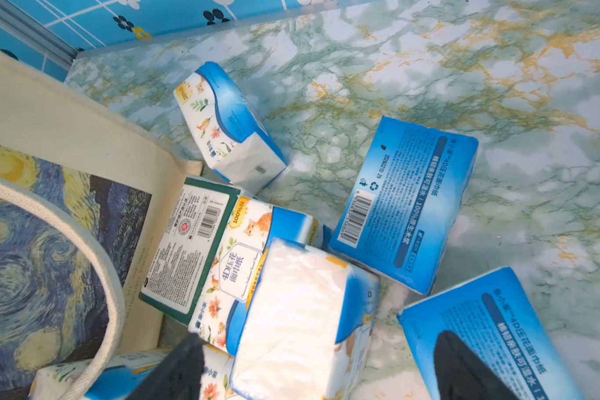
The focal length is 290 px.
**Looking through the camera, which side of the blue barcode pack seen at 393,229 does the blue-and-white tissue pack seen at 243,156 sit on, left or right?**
left

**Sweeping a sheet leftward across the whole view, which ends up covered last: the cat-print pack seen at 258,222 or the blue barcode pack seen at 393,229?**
the cat-print pack

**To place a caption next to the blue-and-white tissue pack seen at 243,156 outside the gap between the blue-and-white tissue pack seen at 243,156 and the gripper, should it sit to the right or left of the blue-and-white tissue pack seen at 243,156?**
left

